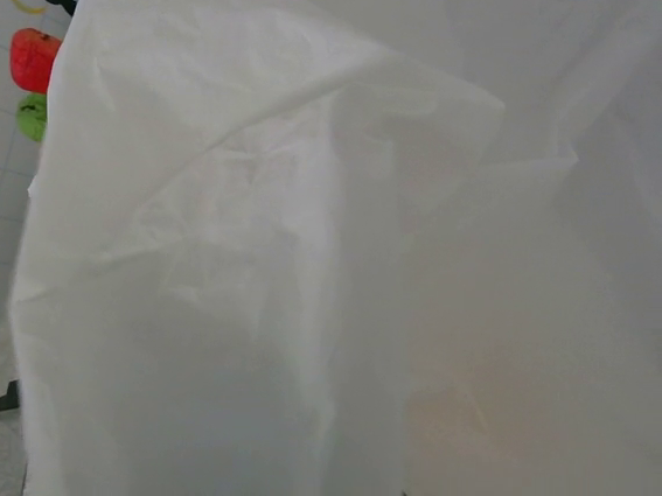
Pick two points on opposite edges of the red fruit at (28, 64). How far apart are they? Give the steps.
Physical size ≈ 5.8 cm
Edges: (22, 87), (39, 31)
Size in pixels = √((39 − 22)² + (87 − 31)²) = 59 px
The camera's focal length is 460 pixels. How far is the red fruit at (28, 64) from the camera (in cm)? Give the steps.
Distance = focal length × physical size ÷ size in pixels = 460 × 5.8 ÷ 59 = 45.2 cm
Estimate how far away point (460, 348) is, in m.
0.226
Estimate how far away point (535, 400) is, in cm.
21.1
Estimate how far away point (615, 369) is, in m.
0.195
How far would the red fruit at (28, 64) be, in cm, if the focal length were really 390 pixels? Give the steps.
Distance = focal length × physical size ÷ size in pixels = 390 × 5.8 ÷ 59 = 38.3 cm
